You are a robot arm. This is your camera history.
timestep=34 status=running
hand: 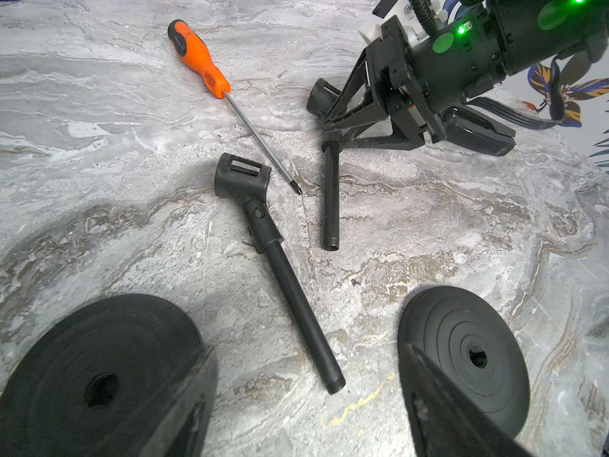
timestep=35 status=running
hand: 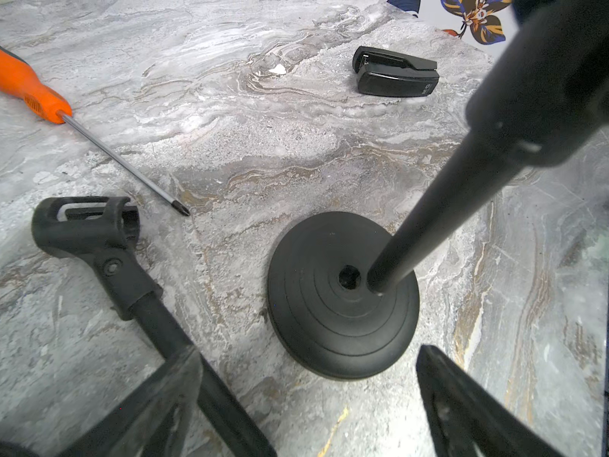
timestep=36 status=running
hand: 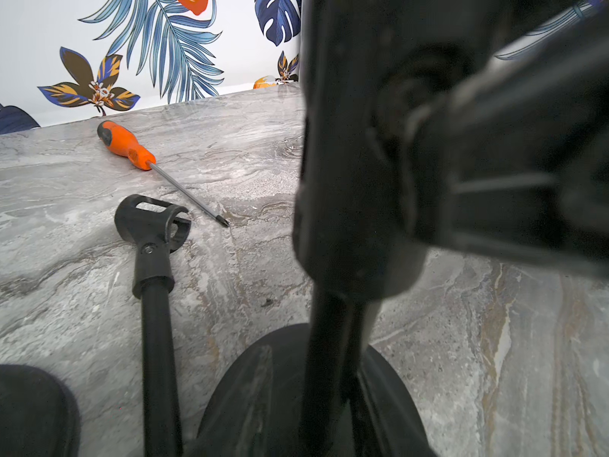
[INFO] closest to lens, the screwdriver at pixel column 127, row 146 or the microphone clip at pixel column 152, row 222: the microphone clip
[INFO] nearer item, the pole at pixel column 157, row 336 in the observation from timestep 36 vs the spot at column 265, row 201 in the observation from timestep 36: the pole at pixel column 157, row 336 in the observation from timestep 36
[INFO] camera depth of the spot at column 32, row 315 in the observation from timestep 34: 18 cm
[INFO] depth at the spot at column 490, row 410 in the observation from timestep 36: 15 cm
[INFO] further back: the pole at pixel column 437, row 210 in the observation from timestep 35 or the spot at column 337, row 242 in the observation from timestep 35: the spot at column 337, row 242 in the observation from timestep 35
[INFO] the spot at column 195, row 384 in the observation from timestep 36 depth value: 15 cm
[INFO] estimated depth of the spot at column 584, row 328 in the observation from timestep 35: 20 cm
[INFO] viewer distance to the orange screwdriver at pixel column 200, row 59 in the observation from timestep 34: 29 cm
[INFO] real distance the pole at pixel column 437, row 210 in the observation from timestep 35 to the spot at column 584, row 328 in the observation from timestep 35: 24 cm
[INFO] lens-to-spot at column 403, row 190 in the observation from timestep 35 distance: 24 cm
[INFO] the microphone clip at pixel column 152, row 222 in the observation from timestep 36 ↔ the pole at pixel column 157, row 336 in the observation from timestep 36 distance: 9 cm
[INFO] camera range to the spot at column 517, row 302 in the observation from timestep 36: 20 cm
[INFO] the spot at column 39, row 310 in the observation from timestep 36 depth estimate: 18 cm
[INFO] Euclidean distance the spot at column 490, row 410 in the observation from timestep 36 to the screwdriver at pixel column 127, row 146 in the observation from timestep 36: 41 cm
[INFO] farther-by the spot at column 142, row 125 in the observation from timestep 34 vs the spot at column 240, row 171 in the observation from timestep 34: 4 cm
